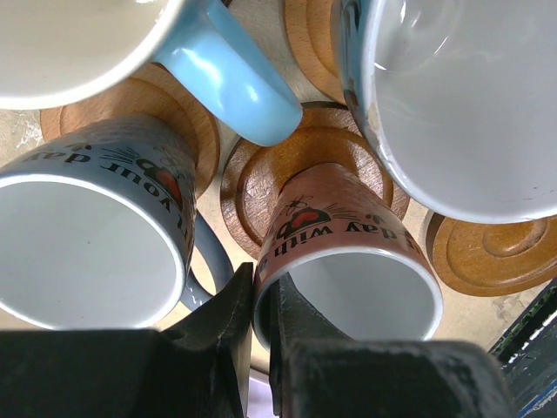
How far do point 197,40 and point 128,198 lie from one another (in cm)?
5.0

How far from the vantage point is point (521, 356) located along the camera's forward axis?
298mm

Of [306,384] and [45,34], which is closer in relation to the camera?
[306,384]

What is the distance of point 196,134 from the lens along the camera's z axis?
0.175m

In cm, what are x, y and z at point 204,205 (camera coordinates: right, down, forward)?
(-4.8, -0.4, 20.7)

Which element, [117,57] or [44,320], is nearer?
[117,57]

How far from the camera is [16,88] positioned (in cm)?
6.6

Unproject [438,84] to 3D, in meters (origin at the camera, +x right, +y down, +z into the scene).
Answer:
(0.065, -0.053, 0.141)

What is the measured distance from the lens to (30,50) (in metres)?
0.078

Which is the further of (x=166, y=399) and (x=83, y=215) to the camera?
(x=83, y=215)

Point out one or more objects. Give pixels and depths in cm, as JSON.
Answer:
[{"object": "copper cup", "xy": [339, 231], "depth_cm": 11.2}]

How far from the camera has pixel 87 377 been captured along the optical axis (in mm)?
31

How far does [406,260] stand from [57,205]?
0.133m

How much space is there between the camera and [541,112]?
0.331ft

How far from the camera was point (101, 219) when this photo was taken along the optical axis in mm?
157

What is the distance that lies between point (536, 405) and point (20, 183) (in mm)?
452

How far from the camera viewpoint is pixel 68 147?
10.2 centimetres

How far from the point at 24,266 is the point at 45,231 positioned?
0.049 ft
